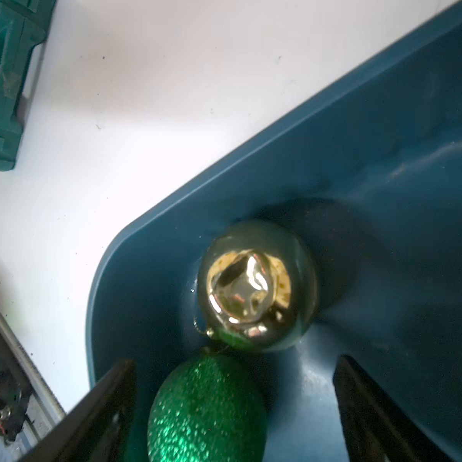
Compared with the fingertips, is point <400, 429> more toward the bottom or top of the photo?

Bottom.

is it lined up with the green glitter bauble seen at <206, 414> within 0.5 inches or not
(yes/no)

No.

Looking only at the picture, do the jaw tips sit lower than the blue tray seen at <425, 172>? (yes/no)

Yes.

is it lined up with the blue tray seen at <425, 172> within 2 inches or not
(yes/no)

No.

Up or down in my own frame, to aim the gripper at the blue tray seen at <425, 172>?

Up.

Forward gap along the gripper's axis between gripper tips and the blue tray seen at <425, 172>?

0.052 meters.

